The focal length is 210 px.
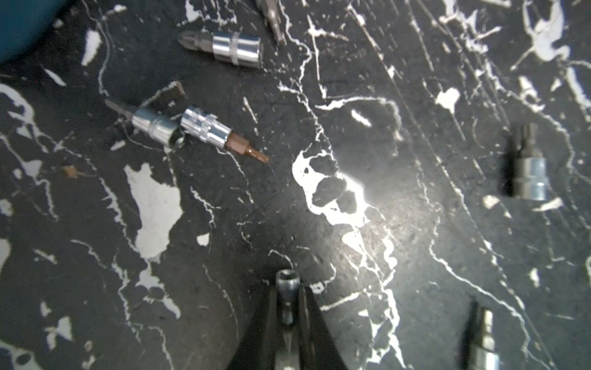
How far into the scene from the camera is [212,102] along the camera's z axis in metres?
0.09

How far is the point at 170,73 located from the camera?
94 mm

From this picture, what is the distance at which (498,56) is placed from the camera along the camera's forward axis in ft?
0.32

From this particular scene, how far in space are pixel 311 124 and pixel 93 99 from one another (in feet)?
0.32

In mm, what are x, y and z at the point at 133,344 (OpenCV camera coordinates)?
(-72, 71, 95)

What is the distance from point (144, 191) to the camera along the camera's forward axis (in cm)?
9.4

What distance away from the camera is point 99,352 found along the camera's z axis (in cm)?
9.5

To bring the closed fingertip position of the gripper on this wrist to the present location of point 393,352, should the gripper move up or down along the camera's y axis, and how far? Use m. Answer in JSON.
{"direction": "down", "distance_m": 0.027}

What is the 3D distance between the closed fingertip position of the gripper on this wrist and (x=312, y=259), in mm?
19

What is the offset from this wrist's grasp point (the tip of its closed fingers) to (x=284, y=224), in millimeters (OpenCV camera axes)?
(-2, -31, 1)

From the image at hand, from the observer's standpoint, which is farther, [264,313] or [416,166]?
[416,166]

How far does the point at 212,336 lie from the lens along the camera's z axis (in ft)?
0.32

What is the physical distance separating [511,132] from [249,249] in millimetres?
136

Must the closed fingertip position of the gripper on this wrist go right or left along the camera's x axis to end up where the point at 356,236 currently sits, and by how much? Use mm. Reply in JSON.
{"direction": "right", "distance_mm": 32}

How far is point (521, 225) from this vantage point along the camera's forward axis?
10.0 cm

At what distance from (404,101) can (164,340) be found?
0.15 meters

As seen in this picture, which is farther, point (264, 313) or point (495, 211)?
point (495, 211)

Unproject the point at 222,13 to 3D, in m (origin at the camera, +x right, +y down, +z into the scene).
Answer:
(-0.030, -0.071, 0.094)

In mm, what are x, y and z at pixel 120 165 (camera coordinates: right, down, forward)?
(-76, -6, 94)

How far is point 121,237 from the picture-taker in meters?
0.09

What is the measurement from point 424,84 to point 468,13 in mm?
38

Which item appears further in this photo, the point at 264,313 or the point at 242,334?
the point at 242,334

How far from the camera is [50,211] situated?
3.66 inches

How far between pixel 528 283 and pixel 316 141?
123 mm

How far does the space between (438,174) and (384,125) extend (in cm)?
3.4
